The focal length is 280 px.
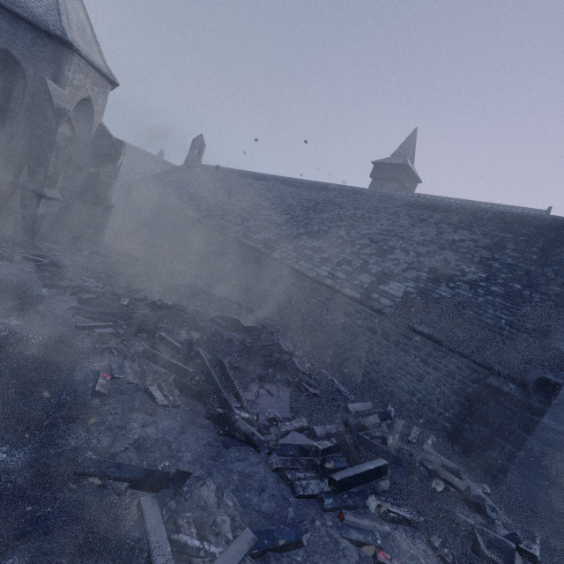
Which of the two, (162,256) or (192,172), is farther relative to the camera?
(192,172)

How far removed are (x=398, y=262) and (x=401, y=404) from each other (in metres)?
5.76

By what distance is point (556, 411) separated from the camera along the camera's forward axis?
17.4 meters

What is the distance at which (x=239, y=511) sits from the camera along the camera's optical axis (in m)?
4.20

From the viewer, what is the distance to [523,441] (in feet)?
22.6

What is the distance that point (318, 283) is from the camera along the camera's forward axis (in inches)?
488

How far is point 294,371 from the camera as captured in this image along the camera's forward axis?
8156 millimetres

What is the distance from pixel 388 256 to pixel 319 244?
3.63m

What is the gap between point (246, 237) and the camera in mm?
17359

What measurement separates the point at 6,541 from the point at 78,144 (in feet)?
46.8

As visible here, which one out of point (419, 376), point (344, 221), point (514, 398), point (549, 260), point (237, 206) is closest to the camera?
point (514, 398)

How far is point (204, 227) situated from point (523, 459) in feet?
68.2

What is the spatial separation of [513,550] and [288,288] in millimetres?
10644

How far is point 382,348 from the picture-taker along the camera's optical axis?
10055 millimetres

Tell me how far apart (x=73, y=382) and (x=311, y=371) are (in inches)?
237

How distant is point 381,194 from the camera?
1819 centimetres

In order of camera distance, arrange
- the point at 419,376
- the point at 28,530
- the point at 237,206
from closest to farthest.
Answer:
the point at 28,530
the point at 419,376
the point at 237,206

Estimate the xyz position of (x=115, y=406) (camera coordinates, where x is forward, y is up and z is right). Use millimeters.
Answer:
(5227, -2311, -3095)

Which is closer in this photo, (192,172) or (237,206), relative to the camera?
(237,206)

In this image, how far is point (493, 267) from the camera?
10.6m

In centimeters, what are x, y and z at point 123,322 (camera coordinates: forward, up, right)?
(808, -115, -453)

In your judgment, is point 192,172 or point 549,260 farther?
point 192,172

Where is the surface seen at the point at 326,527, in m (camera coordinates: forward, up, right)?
(4.53, -3.94, 0.72)
